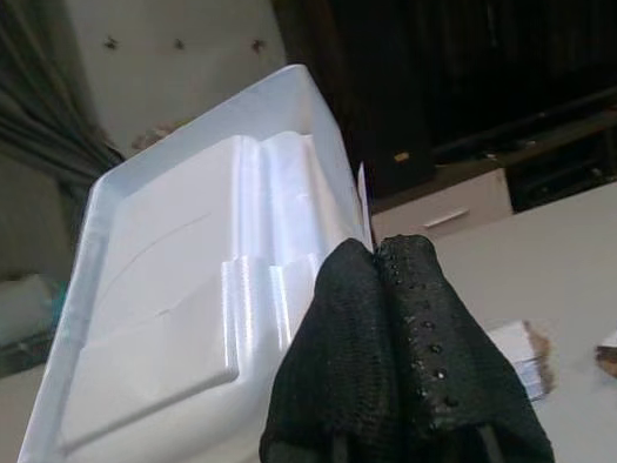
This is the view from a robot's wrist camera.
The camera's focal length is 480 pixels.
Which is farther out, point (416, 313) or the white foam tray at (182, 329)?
white foam tray at (182, 329)

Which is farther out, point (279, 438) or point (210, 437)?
point (210, 437)

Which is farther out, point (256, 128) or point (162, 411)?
point (256, 128)

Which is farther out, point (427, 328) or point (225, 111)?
point (225, 111)

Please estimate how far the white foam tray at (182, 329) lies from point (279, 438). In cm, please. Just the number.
7.5

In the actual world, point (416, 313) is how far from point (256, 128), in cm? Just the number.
14.7

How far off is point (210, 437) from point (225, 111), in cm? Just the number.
14.0

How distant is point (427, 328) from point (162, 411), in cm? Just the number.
8.0

